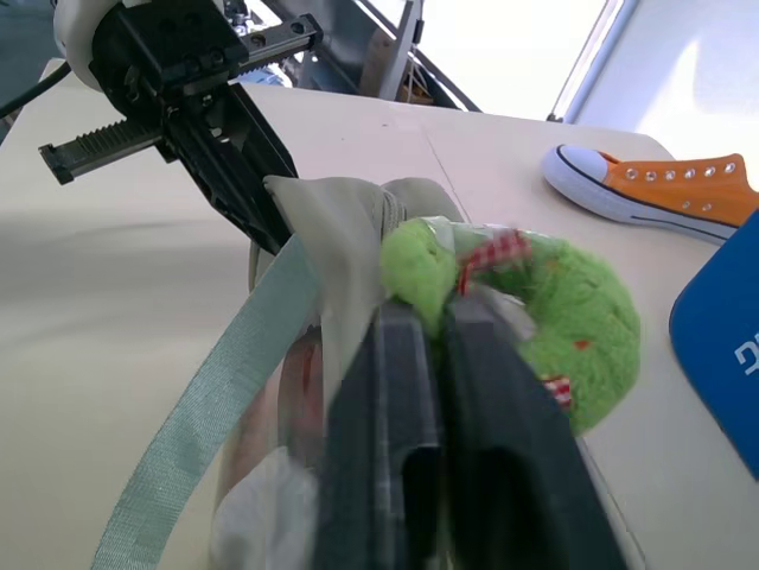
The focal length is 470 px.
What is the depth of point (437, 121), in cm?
57.6
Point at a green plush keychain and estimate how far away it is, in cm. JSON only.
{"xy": [586, 341], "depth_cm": 9.6}
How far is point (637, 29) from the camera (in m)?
1.007
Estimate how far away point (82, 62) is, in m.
0.170
